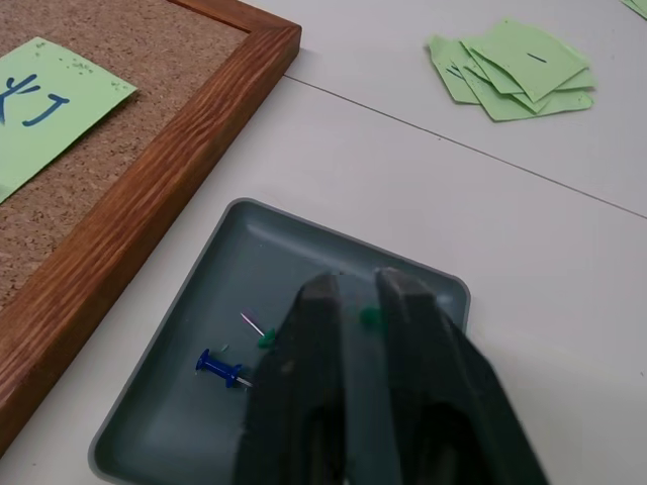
Q1. What's the depth of the spot at pixel (67,448) in this frame in centimetres?
A1. approx. 10.4 cm

Q2. Give the pixel coordinates of the dark-grey tray.
A2. (302,236)

